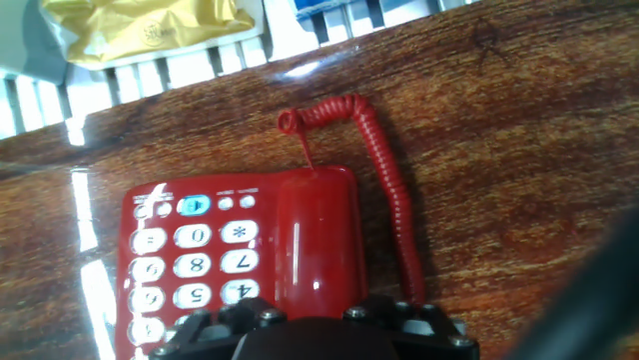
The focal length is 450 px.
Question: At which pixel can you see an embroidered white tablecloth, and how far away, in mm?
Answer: I don't see an embroidered white tablecloth.

Question: I need to know if the yellow packet near x=140, y=24 is closer than 700 mm to the camera.
Answer: Yes

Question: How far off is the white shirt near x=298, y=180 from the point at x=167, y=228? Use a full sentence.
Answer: I can't see the white shirt here.

